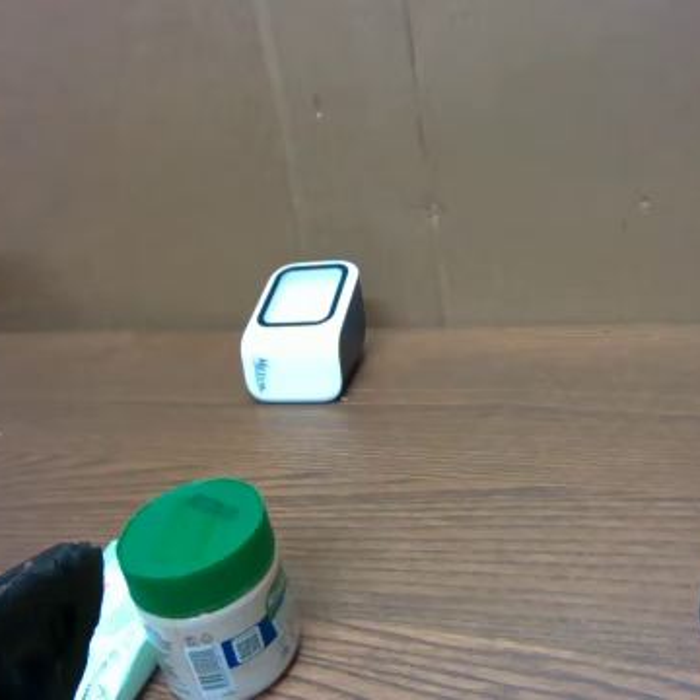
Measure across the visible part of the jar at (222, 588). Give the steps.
Actual size ≈ 5.9 cm
Edge pixels: (143, 615), (281, 569)
Size in pixels = √((281 − 143)² + (615 − 569)²) = 145 px
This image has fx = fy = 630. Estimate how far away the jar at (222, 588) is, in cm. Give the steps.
Depth = focal length × actual size / size in pixels = 630 × 5.9 / 145 = 25.6 cm
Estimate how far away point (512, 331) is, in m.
0.62
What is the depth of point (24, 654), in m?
0.08
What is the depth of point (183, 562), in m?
0.26
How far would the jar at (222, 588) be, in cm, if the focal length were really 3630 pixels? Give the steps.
Depth = focal length × actual size / size in pixels = 3630 × 5.9 / 145 = 147.7 cm
